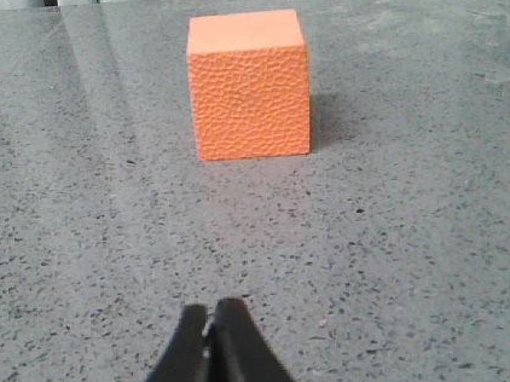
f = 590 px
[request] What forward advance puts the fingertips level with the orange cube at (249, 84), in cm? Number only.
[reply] 19.4
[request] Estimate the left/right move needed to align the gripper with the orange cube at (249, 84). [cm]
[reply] right by 1.4
